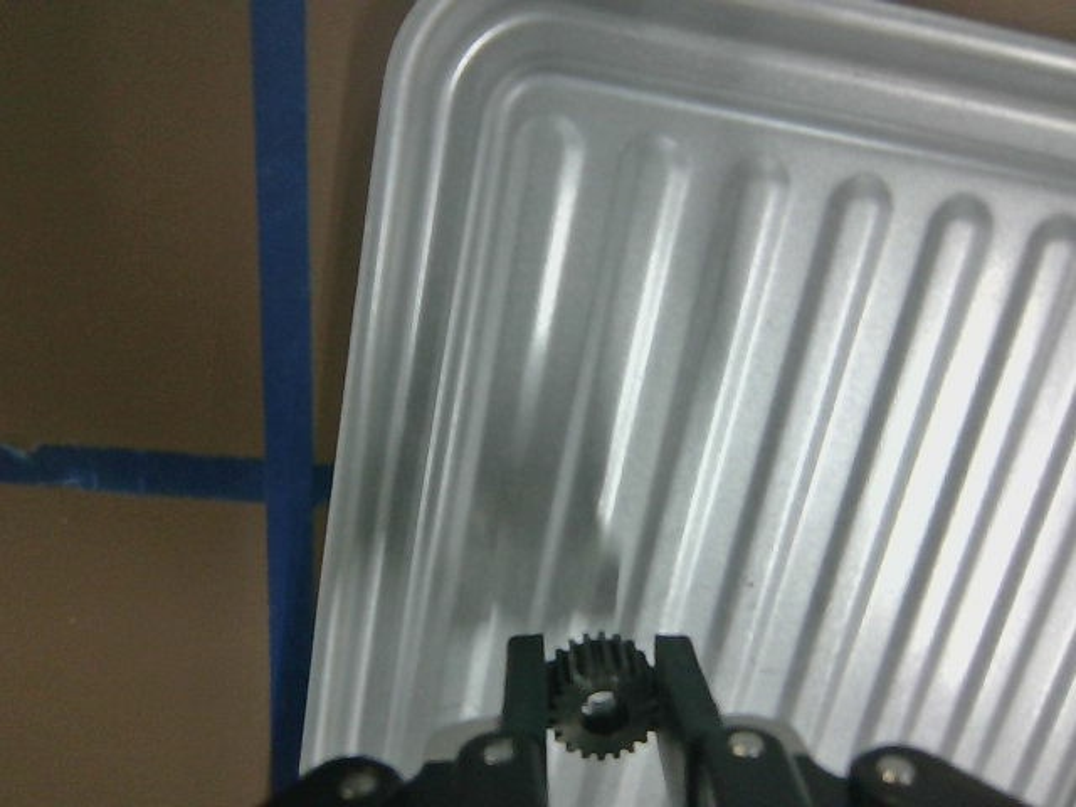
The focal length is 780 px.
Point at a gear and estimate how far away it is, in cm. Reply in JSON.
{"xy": [602, 706], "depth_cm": 13.3}
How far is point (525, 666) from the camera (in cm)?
13.8
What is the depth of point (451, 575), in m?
0.17
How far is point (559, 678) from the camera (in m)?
0.14
